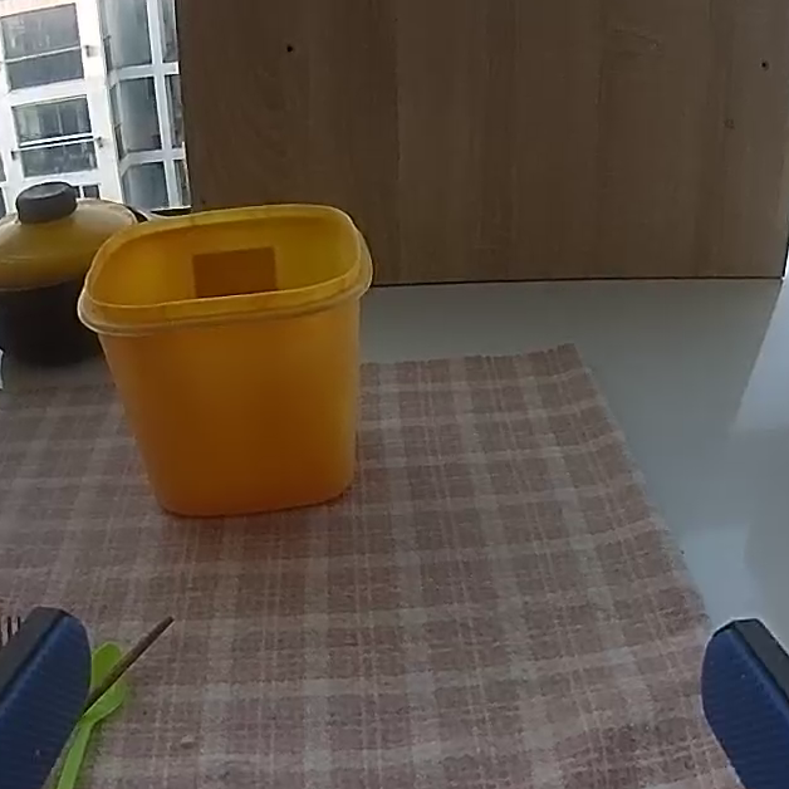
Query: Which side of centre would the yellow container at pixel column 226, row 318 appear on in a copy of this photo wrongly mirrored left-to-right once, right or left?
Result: Right
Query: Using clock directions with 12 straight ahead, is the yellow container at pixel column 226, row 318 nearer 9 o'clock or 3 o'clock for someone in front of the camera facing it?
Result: 3 o'clock
